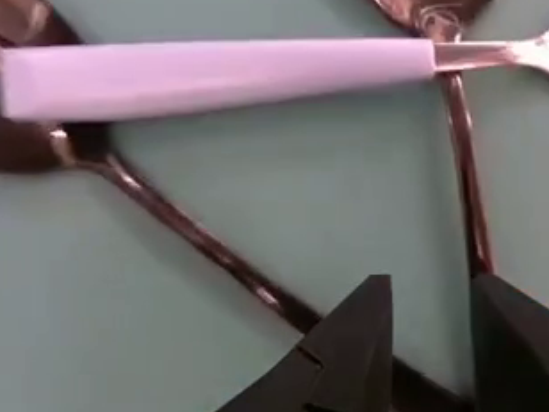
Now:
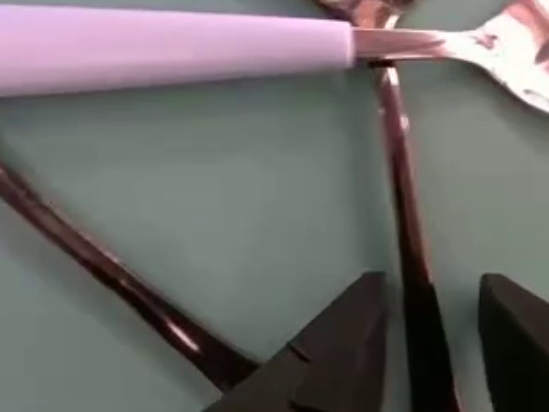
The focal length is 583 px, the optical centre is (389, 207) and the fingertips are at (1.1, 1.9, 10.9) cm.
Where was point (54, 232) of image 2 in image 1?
[197, 241]
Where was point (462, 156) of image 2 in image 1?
[533, 148]
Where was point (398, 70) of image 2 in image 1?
[463, 79]
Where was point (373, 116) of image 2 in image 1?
[444, 122]
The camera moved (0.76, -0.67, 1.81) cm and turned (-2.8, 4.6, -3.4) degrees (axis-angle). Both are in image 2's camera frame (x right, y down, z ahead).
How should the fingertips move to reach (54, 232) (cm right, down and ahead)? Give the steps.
Same point in image 1: (197, 241)
Lens distortion: small
Corrected for the turn = (197, 241) rotated by (2.8, -4.6, 3.4) degrees = (143, 200)
Disparity in x = 143 − 54 = 89 px
Pixels from centre = 143 − 389 = -246 px
Depth = (focal length × move right − pixels from centre × move ahead) / disparity = (583 × 0.76 − (-246) × 1.81) / 89 = (443.08 − (-445.26)) / 89 = 888.34 / 89 = 10.0 cm
Right of the camera = (x − centre x) × depth / focal length = (54 − 389) × 10.0 / 583 = -5.7 cm
Down from the camera = (y − centre y) × depth / focal length = (232 − 207) × 10.0 / 583 = 0.4 cm
From the fingertips = (right, down, depth) − fingertips = (-5.7, 0.4, 10.0) − (1.1, 1.9, 10.9) = (-6.8, -1.5, -0.9) cm
Would closing now pinch that exact spot? no
